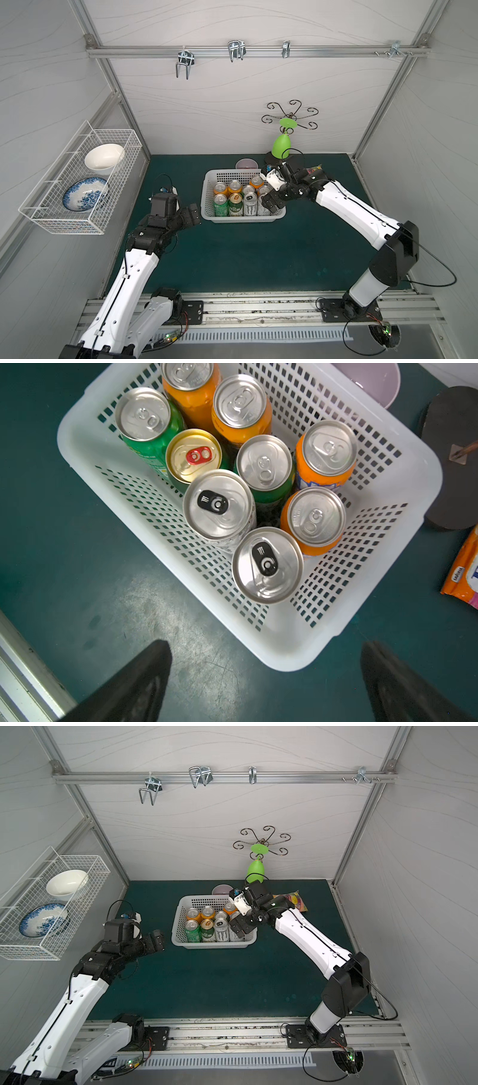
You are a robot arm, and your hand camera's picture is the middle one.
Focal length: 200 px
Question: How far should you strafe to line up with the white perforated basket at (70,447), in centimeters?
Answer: 20.5 left

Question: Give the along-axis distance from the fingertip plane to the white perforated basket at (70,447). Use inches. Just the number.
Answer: 6.6

